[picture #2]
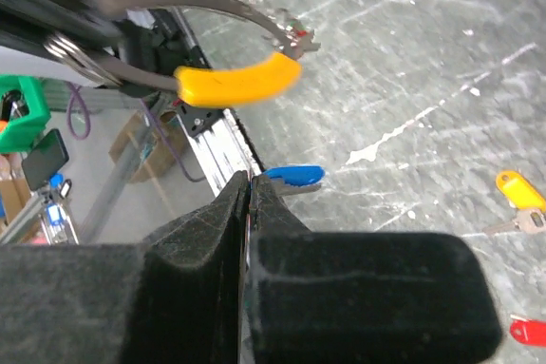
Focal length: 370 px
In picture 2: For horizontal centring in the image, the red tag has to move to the left.
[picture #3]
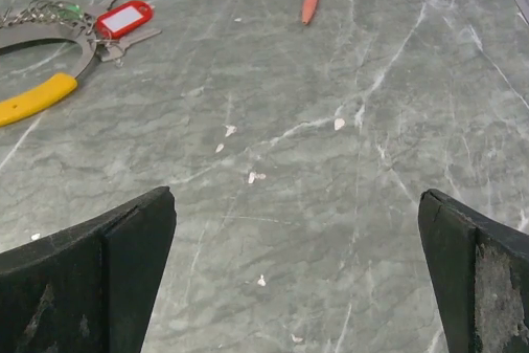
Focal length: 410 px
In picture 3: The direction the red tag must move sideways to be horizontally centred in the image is right.
